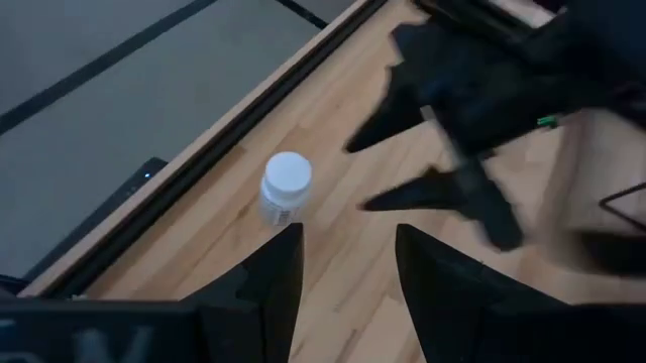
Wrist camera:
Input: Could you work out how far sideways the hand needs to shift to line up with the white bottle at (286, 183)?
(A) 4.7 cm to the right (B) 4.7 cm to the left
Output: B
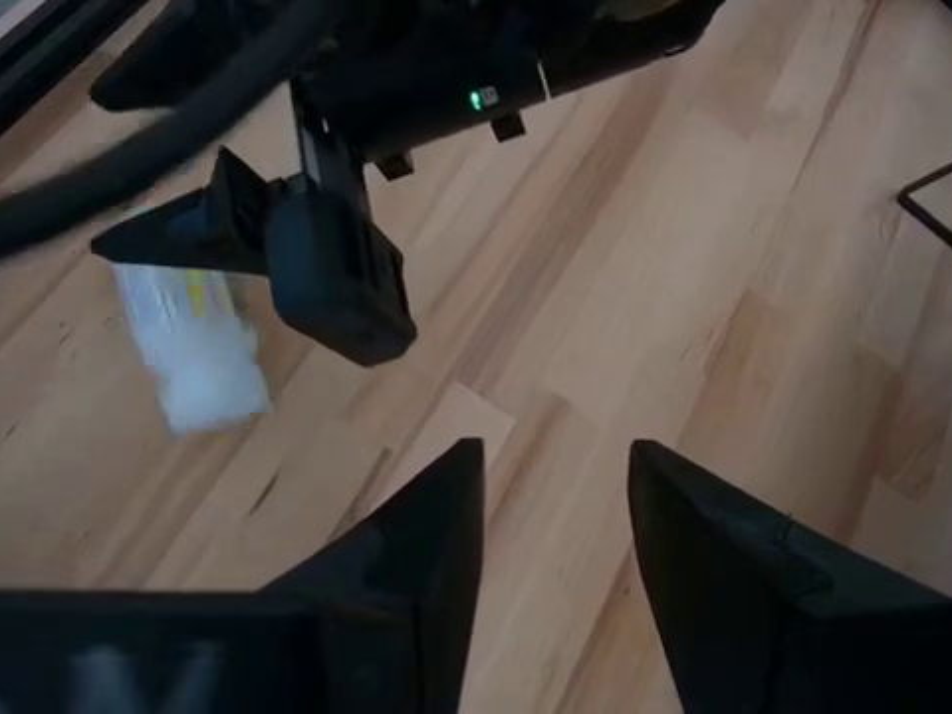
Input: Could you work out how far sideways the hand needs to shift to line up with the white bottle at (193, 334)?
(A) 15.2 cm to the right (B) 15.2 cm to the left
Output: B
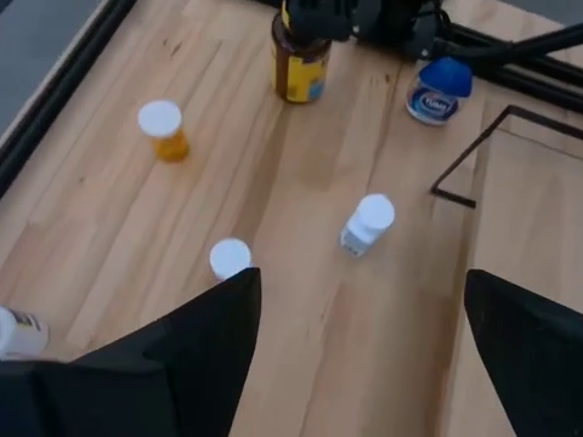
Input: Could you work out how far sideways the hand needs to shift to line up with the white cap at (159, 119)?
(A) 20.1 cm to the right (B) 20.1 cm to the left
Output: B
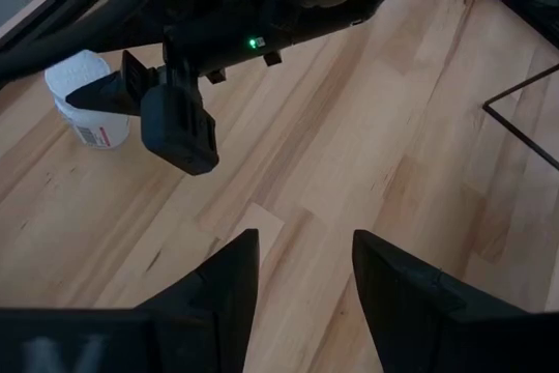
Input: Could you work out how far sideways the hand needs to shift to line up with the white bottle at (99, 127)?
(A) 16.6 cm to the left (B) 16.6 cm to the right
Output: A
